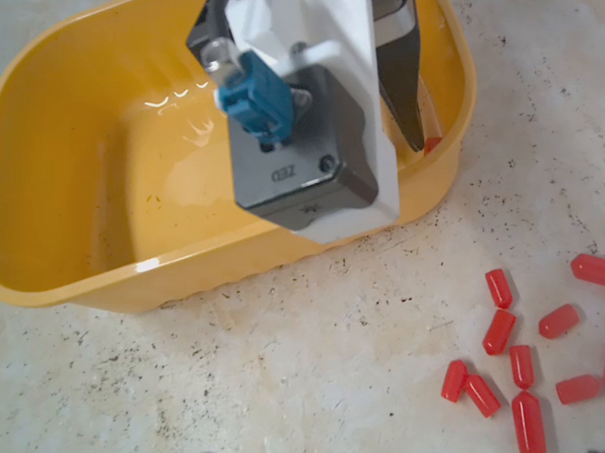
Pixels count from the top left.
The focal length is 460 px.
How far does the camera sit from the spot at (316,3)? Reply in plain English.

In this image, the depth of the spot at (316,3) is roughly 14.6 centimeters.

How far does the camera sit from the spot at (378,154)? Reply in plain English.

In this image, the depth of the spot at (378,154) is roughly 12.6 centimeters.

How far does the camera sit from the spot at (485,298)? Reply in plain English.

In this image, the depth of the spot at (485,298) is roughly 21.6 centimeters.

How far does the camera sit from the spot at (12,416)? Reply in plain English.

In this image, the depth of the spot at (12,416) is roughly 29.1 centimeters.

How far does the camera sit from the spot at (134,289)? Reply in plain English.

In this image, the depth of the spot at (134,289) is roughly 24.2 centimeters.

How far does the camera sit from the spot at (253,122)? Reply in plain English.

In this image, the depth of the spot at (253,122) is roughly 11.3 centimeters.

